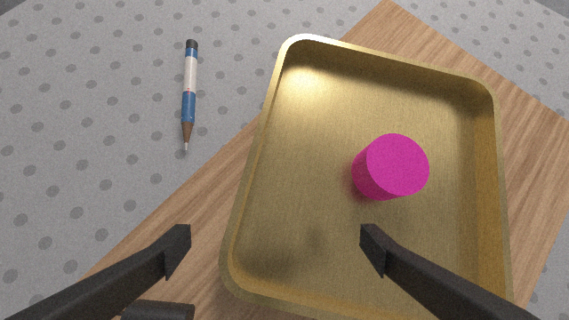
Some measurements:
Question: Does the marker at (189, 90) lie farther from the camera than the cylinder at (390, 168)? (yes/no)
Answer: Yes.

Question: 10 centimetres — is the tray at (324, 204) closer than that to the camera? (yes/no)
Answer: No.

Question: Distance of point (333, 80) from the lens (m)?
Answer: 0.26

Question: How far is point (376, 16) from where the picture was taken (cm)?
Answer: 30

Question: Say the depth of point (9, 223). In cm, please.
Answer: 19

